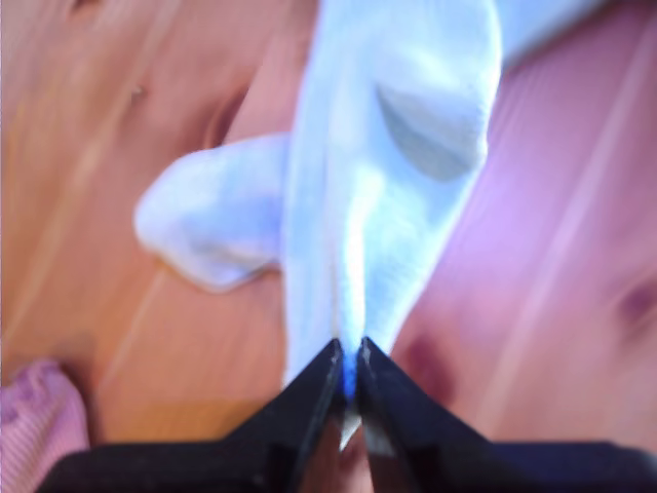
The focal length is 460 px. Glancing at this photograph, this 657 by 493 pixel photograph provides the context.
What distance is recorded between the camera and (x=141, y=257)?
7.41 inches

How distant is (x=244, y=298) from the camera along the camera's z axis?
181mm

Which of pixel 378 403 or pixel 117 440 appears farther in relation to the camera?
pixel 117 440

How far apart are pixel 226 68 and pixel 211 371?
4.85 inches

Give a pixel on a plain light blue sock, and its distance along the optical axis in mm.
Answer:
(391, 153), 161 mm

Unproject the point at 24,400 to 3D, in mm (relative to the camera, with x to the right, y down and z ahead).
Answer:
(-111, 53, 166)

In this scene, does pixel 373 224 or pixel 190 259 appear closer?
pixel 373 224

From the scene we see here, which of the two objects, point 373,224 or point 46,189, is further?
point 46,189

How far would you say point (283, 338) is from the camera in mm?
177

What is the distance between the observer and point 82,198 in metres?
0.194

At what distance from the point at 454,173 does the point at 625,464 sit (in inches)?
4.96

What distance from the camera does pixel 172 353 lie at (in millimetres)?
182

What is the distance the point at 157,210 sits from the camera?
17.6 centimetres

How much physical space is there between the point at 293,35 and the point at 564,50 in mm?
106

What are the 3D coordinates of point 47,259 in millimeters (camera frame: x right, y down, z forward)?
(-119, 3, 193)

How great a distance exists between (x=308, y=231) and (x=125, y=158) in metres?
0.092

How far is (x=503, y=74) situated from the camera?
0.590 feet

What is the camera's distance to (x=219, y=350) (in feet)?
0.590
